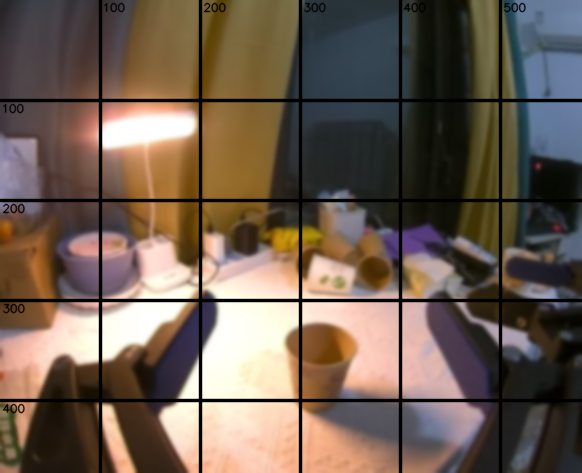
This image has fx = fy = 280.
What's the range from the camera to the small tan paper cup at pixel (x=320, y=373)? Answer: 236 mm
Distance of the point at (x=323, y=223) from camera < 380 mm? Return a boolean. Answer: false
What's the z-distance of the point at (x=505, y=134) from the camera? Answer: 923 mm
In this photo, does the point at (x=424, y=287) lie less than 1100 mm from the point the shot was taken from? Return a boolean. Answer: true
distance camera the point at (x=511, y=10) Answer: 757 mm
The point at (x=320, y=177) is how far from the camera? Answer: 853 mm
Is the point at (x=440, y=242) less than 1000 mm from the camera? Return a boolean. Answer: true
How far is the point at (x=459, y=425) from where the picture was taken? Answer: 216 mm
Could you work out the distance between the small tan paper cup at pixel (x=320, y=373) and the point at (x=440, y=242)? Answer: 599 mm
